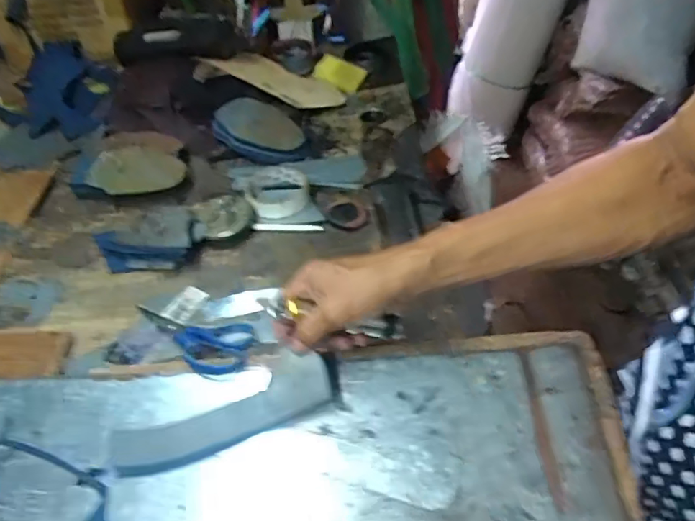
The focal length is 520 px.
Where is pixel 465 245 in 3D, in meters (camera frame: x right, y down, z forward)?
(0.095, -0.012, 0.421)

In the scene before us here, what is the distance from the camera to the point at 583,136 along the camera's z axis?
171.0 centimetres

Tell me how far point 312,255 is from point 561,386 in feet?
1.02

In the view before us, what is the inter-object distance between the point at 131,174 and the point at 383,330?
0.48m

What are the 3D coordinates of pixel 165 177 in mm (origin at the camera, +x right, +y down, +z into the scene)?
(-265, -121, 758)

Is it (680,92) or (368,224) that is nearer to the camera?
(368,224)

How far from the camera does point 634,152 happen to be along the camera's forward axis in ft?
1.29

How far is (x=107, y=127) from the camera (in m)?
0.87

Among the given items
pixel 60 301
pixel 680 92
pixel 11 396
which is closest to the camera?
pixel 11 396

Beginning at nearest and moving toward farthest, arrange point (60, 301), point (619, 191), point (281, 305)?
1. point (619, 191)
2. point (281, 305)
3. point (60, 301)

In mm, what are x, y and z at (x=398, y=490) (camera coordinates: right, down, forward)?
(42, 188, 428)

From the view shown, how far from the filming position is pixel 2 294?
25.25 inches

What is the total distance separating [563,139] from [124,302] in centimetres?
156.9

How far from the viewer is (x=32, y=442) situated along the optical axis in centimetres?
49.3

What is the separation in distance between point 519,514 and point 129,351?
1.375ft

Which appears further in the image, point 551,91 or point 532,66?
point 532,66

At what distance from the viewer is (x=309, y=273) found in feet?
1.48

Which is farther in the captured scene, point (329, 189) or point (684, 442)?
point (329, 189)

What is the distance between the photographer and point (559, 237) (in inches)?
16.18

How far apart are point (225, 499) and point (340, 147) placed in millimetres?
541

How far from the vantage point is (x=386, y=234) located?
2.147 ft

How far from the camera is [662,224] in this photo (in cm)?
39.6

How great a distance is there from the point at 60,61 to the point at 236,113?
40.6cm
